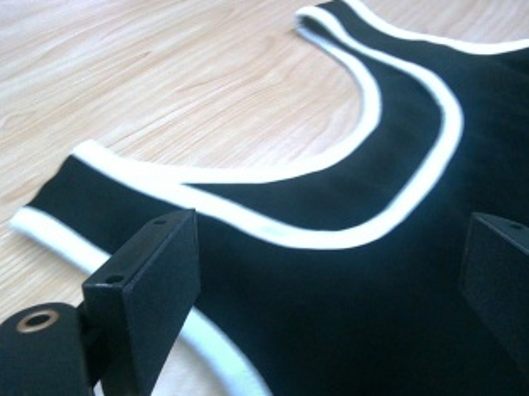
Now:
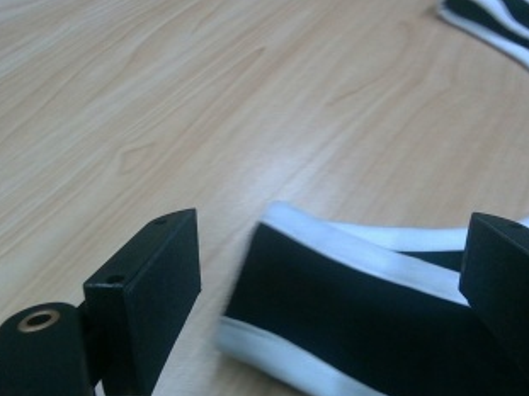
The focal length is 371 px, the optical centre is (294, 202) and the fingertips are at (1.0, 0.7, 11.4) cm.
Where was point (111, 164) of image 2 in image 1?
out of view
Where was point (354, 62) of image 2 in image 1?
[215, 63]
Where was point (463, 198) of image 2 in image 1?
[249, 153]
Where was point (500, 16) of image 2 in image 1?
[336, 32]
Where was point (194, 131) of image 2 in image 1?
[69, 105]
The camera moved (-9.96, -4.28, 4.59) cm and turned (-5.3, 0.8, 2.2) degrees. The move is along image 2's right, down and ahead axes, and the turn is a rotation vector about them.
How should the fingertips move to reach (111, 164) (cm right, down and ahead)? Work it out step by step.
Match in image 1: out of view, so can't triangulate
Depth ≈ 16.4 cm
Right of the camera = (x - centre x) * depth / focal length = (111 - 294) * 16.4 / 371 = -8.1 cm
Down from the camera = (y - centre y) * depth / focal length = (164 - 202) * 16.4 / 371 = -1.7 cm
From the fingertips = (right, down, depth) - fingertips = (-8.1, -1.7, 16.4) - (1.0, 0.7, 11.4) = (-9.1, -2.4, 5.0) cm
Would the fingertips close on that exact spot? no
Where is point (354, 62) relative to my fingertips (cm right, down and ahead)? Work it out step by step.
Match in image 1: (215, 63)
Lens distortion: small
Corrected for the turn = (215, 63) rotated by (5.3, -0.8, -2.2) degrees = (200, 25)
Parallax in x = 200 - 354 = -154 px
Pixels from centre = 200 - 294 = -94 px
Depth = (focal length * move right - pixels from centre * move ahead) / parallax = (371 * (-9.96) - (-94) * 4.59) / (-154) = (-3695.16 - (-431.46)) / (-154) = -3263.7 / (-154) = 21.2 cm
Right of the camera = (x - centre x) * depth / focal length = (354 - 294) * 21.2 / 371 = 3.4 cm
Down from the camera = (y - centre y) * depth / focal length = (62 - 202) * 21.2 / 371 = -8.0 cm
From the fingertips = (right, down, depth) - fingertips = (3.4, -8.0, 21.2) - (1.0, 0.7, 11.4) = (2.4, -8.7, 9.8) cm
Would the fingertips close on that exact spot? no
